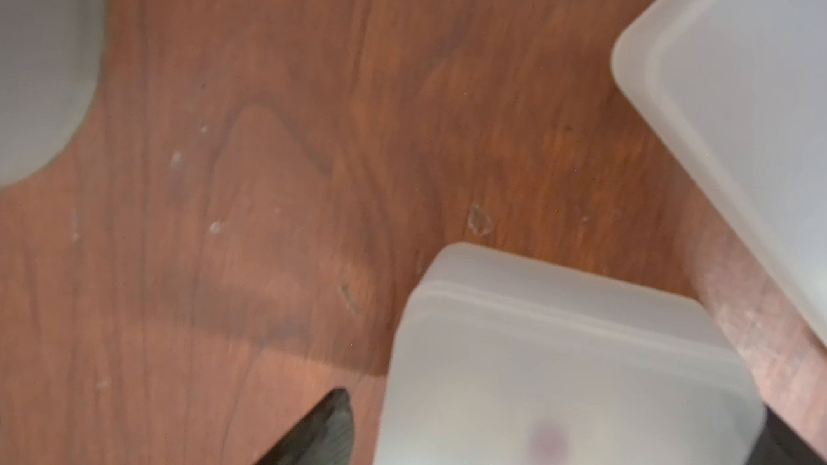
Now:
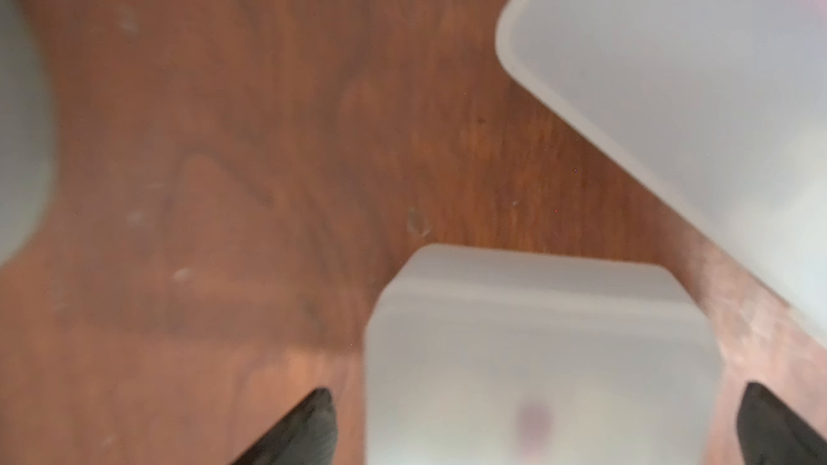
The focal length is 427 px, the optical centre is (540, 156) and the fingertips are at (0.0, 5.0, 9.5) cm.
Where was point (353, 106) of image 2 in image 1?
[437, 86]
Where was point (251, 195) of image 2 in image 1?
[308, 158]
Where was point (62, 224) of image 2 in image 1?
[93, 150]
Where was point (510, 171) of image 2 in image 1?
[587, 185]
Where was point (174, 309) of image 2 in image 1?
[199, 264]
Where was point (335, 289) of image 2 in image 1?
[378, 273]
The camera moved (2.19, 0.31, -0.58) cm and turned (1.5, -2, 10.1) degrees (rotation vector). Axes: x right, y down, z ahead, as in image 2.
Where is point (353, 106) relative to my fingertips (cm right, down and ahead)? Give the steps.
In image 1: (437, 86)
Lens distortion: small
Corrected for the turn = (437, 86) rotated by (-1.5, 2, -10.1) degrees = (443, 115)
Shift in x = 443 - 353 = 90 px
Pixels from centre = 443 - 540 = -97 px
Depth = (focal length × move right - pixels from centre × move ahead) / shift = (427 × 2.19 - (-97) × (-0.58)) / 90 = (935.13 - 56.26) / 90 = 878.87 / 90 = 9.8 cm
Right of the camera = (x - centre x) × depth / focal length = (353 - 540) × 9.8 / 427 = -4.3 cm
Down from the camera = (y - centre y) × depth / focal length = (106 - 156) × 9.8 / 427 = -1.1 cm
From the fingertips = (right, down, depth) - fingertips = (-4.3, -1.1, 9.8) - (0.0, 5.0, 9.5) = (-4.3, -6.1, 0.3) cm
Between the fingers? no
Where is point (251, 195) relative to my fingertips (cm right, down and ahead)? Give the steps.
In image 1: (308, 158)
Lens distortion: small
Corrected for the turn = (308, 158) rotated by (-1.5, 2, -10.1) degrees = (331, 208)
Shift in x = 331 - 251 = 80 px
Pixels from centre = 331 - 540 = -209 px
Depth = (focal length × move right - pixels from centre × move ahead) / shift = (427 × 2.19 - (-209) × (-0.58)) / 80 = (935.13 - 121.22) / 80 = 813.91 / 80 = 10.2 cm
Right of the camera = (x - centre x) × depth / focal length = (251 - 540) × 10.2 / 427 = -6.9 cm
Down from the camera = (y - centre y) × depth / focal length = (195 - 156) × 10.2 / 427 = 0.9 cm
From the fingertips = (right, down, depth) - fingertips = (-6.9, 0.9, 10.2) - (0.0, 5.0, 9.5) = (-6.9, -4.1, 0.7) cm
Between the fingers? no
